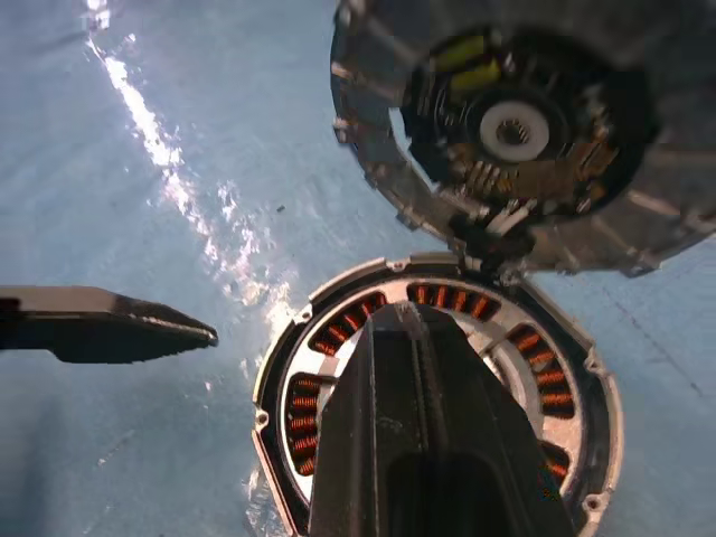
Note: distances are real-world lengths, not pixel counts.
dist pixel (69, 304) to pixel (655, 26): 154 millimetres
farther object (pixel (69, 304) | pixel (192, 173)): Pixel (192, 173)
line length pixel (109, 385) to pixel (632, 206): 181 millimetres
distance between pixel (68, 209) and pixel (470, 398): 257 millimetres
